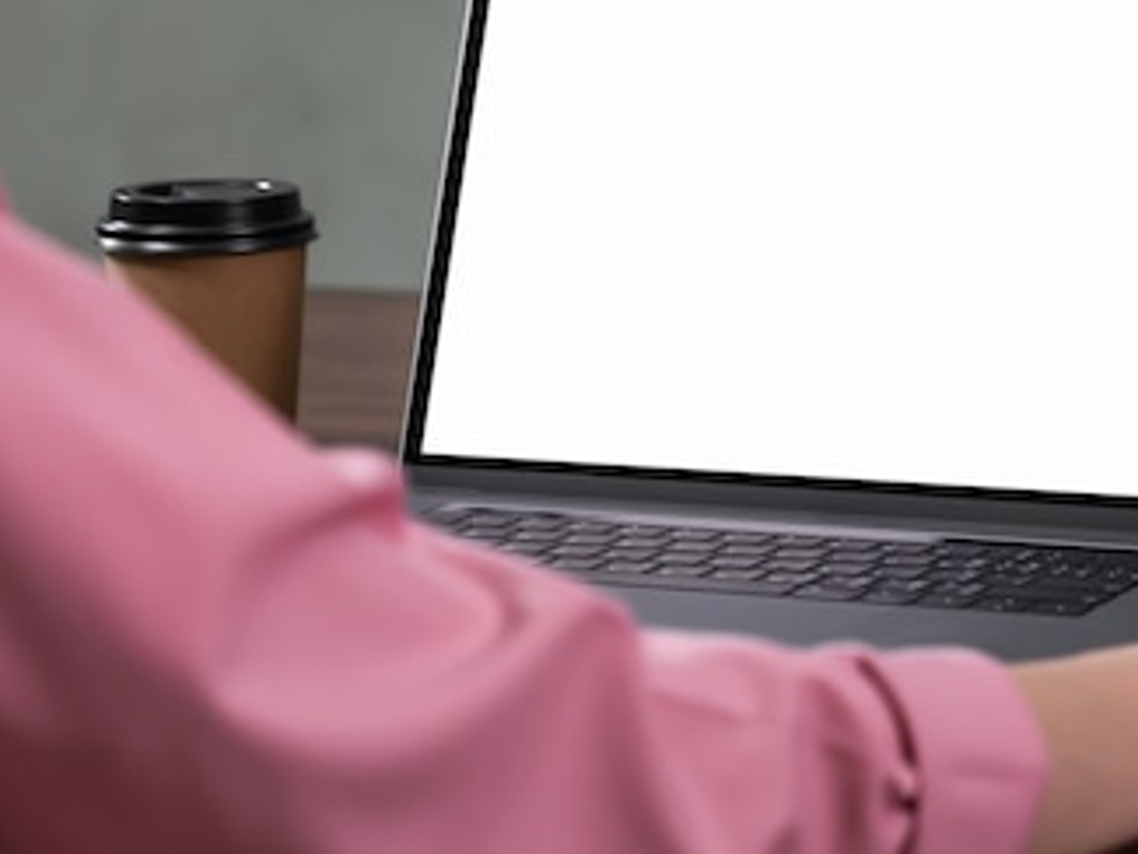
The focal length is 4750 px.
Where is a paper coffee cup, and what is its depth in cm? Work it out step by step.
Position in the image: (222, 271)
Edge pixels: (141, 187), (299, 386)
Span in the image = √((299 − 141)² + (386 − 187)²) = 254 px
Real span ≈ 10.0 cm
Depth = focal length × real span ÷ span in the image = 4750 × 10.0 ÷ 254 = 187.0 cm
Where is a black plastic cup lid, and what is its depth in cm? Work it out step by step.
Position in the image: (204, 218)
Edge pixels: (96, 229), (313, 215)
Span in the image = √((313 − 96)² + (229 − 215)²) = 217 px
Real span ≈ 8.6 cm
Depth = focal length × real span ÷ span in the image = 4750 × 8.6 ÷ 217 = 188.2 cm
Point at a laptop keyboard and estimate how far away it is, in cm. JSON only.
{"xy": [810, 561], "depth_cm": 171.0}
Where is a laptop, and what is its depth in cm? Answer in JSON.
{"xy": [908, 236], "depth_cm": 184.5}
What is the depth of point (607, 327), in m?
1.87
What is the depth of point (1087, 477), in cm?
178.1
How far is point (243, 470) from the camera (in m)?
1.20
